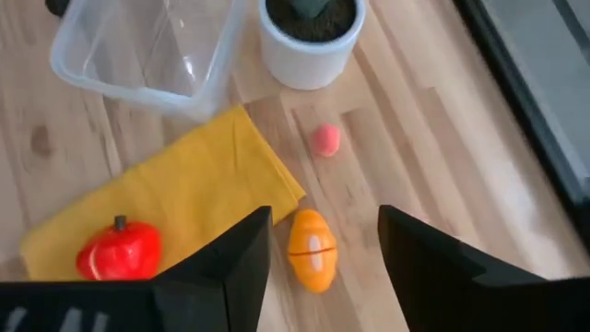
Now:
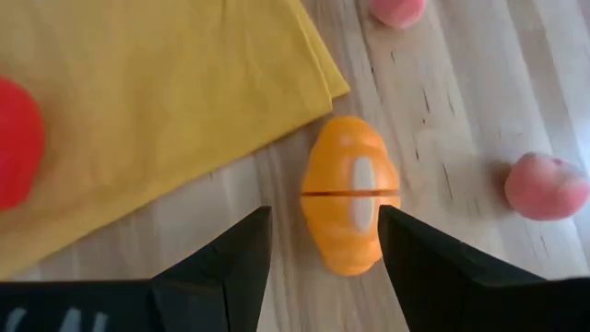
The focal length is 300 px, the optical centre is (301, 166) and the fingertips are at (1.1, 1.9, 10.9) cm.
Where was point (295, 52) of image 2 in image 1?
[274, 179]
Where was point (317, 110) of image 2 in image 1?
[290, 209]
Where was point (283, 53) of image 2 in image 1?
[268, 181]
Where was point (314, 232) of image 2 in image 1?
[297, 273]
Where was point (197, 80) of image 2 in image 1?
[227, 203]
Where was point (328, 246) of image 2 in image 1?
[304, 279]
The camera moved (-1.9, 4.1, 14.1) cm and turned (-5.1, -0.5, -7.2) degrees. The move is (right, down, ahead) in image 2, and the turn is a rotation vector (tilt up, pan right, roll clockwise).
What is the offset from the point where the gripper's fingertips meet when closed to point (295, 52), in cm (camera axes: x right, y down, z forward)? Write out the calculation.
In image 1: (274, 179)
Lens distortion: small
With the camera's turn undone = (274, 179) rotated by (5.1, 0.5, 7.2) degrees = (277, 149)
Parallax in y = 149 - 52 = 97 px
Pixels from centre = 149 - 166 = -17 px
Depth = (focal length * move down - pixels from centre * move ahead) / parallax = (300 * 4.1 - (-17) * 14.1) / 97 = (1230 - (-239.7)) / 97 = 1469.7 / 97 = 15.2 cm
Right of the camera = (x - centre x) * depth / focal length = (295 - 301) * 15.2 / 300 = -0.3 cm
Down from the camera = (y - centre y) * depth / focal length = (52 - 166) * 15.2 / 300 = -5.8 cm
Offset = (right, down, depth) - fingertips = (-0.3, -5.8, 15.2) - (1.1, 1.9, 10.9) = (-1.4, -7.7, 4.3) cm
Between the fingers? no
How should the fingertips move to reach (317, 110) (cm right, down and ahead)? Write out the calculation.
In image 1: (290, 209)
Lens distortion: small
With the camera's turn undone = (290, 209) rotated by (5.1, 0.5, 7.2) degrees = (289, 181)
Parallax in y = 181 - 110 = 71 px
Pixels from centre = 181 - 166 = 15 px
Depth = (focal length * move down - pixels from centre * move ahead) / parallax = (300 * 4.1 - 15 * 14.1) / 71 = (1230 - 211.5) / 71 = 1018.5 / 71 = 14.3 cm
Right of the camera = (x - centre x) * depth / focal length = (317 - 301) * 14.3 / 300 = 0.8 cm
Down from the camera = (y - centre y) * depth / focal length = (110 - 166) * 14.3 / 300 = -2.7 cm
Offset = (right, down, depth) - fingertips = (0.8, -2.7, 14.3) - (1.1, 1.9, 10.9) = (-0.3, -4.6, 3.4) cm
Between the fingers? no
